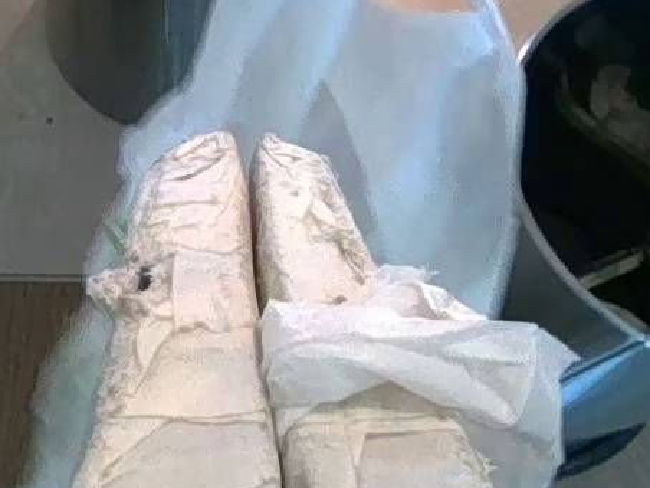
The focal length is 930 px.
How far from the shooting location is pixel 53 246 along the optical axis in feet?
2.343

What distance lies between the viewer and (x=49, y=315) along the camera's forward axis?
0.696 metres

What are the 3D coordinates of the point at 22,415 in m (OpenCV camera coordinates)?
(-0.224, 0.127, 0.665)

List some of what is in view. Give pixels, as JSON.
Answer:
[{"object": "trash bag", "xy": [374, 115]}]

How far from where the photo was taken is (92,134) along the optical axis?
0.755 meters

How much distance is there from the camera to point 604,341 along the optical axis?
45.0 cm

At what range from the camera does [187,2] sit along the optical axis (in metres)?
0.622

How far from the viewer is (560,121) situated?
0.570m

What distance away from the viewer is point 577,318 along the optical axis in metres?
0.453

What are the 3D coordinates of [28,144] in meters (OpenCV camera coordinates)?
(-0.247, -0.082, 0.742)

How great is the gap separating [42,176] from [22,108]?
0.067 meters

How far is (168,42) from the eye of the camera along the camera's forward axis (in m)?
0.659
